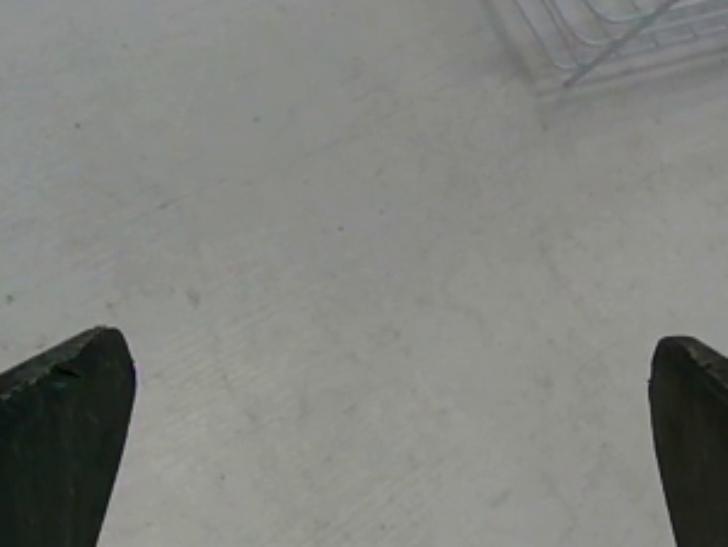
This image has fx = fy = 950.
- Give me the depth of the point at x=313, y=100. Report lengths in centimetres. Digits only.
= 44.9
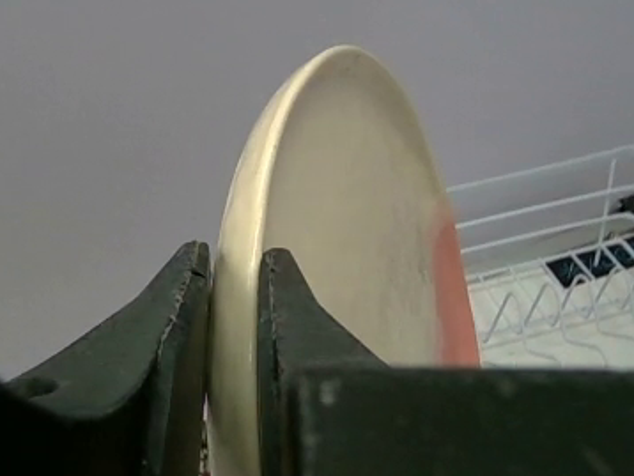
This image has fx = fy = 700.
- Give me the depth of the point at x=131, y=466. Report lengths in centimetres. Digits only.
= 6.4
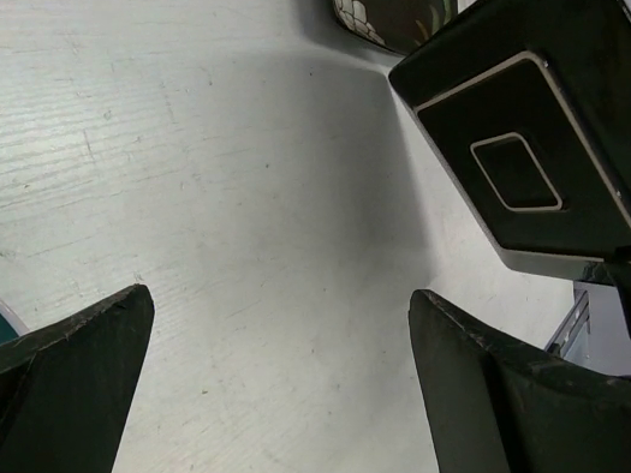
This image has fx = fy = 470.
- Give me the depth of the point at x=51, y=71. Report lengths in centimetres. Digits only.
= 20.9
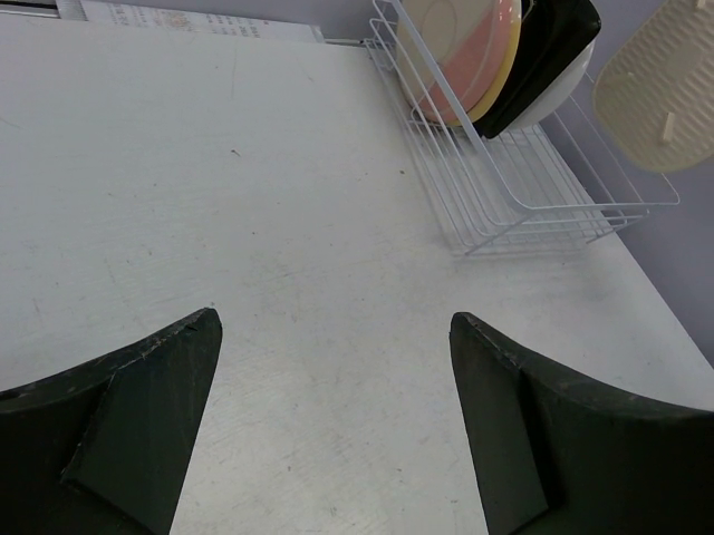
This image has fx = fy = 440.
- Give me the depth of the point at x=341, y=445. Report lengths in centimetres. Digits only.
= 34.5
